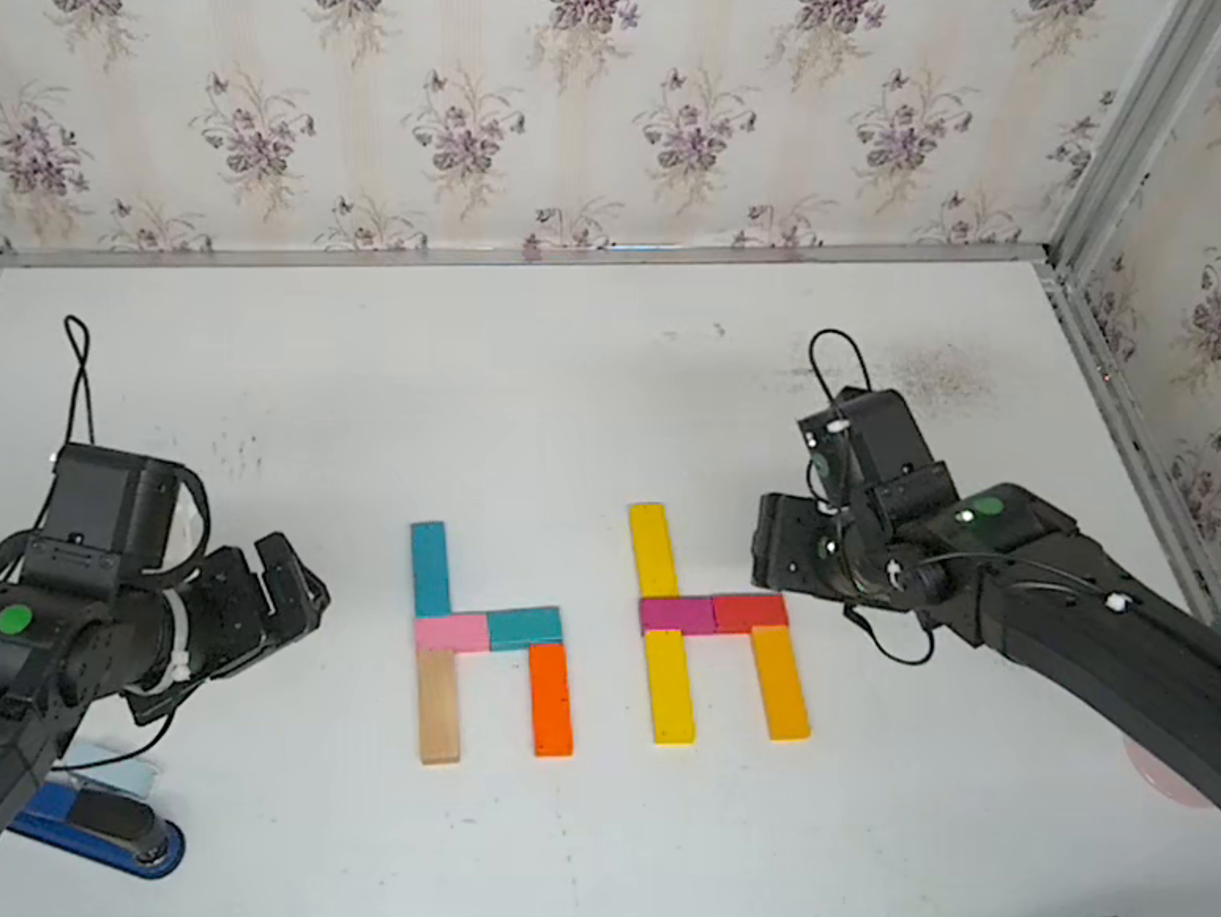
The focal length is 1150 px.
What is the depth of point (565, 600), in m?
0.972
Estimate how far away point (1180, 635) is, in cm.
52.4
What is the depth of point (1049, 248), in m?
1.275
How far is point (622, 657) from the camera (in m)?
0.938
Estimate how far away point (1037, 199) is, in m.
1.240
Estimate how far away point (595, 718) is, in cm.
90.6
